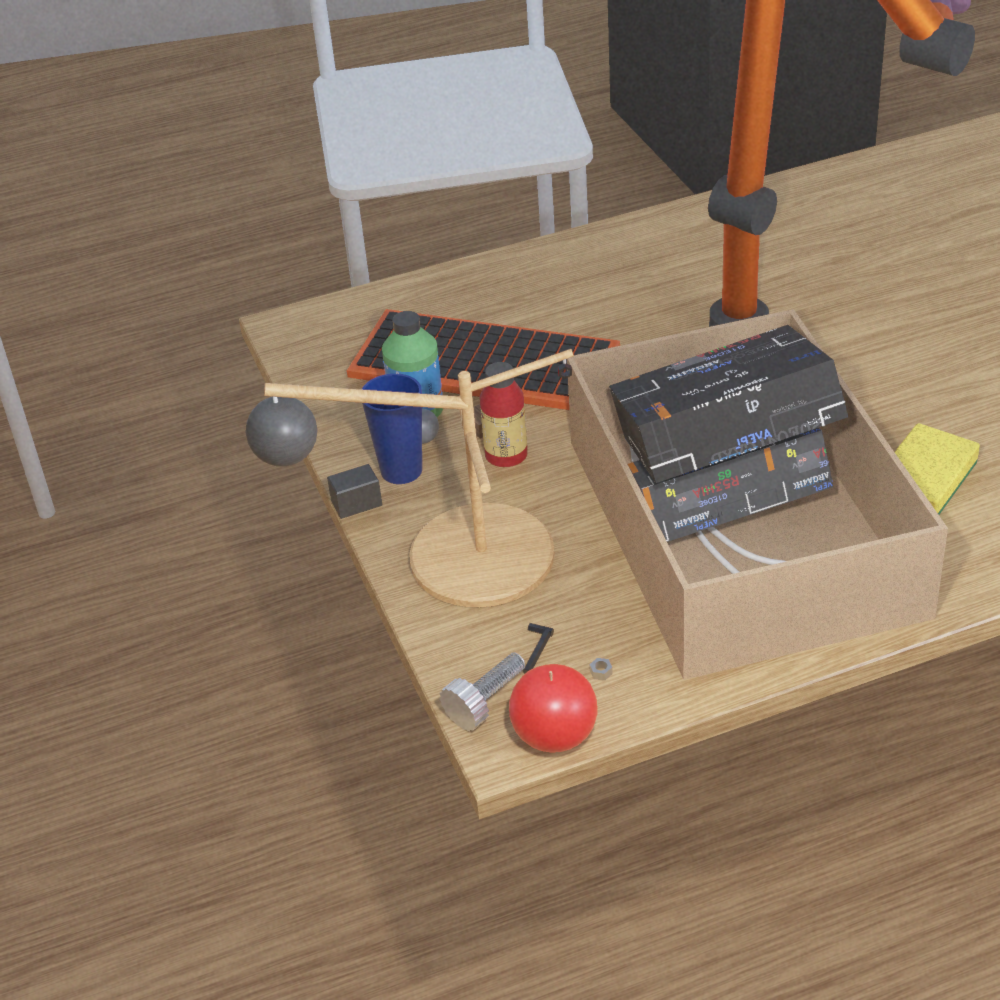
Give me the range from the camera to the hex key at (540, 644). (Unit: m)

Somewhere near 1.68 m.

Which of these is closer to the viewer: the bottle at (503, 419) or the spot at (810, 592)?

The spot at (810, 592), it seems.

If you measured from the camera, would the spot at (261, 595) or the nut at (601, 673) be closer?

The nut at (601, 673) sits closer.

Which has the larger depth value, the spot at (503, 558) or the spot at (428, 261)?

The spot at (428, 261), I'd say.

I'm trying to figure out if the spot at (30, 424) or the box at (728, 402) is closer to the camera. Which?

The box at (728, 402).

